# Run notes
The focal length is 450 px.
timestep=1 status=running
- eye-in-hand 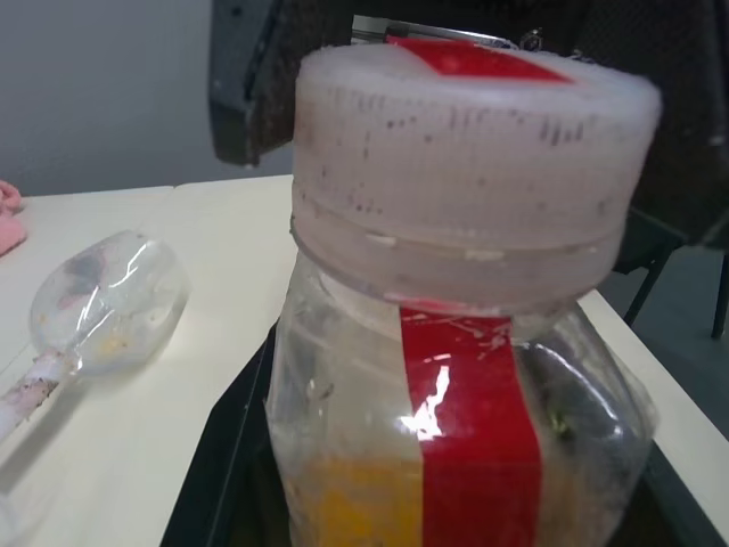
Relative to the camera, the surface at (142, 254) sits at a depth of 30.2 centimeters.
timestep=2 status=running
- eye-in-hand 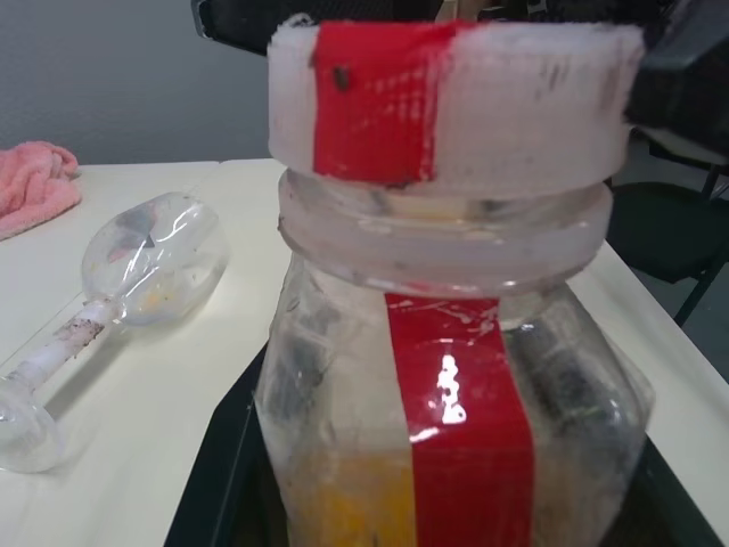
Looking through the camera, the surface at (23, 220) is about 46.8 centimeters away.
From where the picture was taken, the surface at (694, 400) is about 22.7 centimeters away.
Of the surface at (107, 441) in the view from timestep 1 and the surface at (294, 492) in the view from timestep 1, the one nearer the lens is the surface at (294, 492) in the view from timestep 1.
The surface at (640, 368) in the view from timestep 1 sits 27.0 centimeters from the camera.
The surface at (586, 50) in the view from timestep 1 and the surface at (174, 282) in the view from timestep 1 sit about 31.2 centimeters from each other.
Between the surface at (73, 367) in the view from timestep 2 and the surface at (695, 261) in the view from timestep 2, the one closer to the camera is the surface at (73, 367) in the view from timestep 2.
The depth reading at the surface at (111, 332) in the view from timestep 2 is 29.9 centimeters.
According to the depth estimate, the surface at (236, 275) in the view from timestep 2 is 35.1 centimeters from the camera.
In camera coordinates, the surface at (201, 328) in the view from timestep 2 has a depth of 29.6 centimeters.
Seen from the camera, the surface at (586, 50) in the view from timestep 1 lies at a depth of 7.7 centimeters.
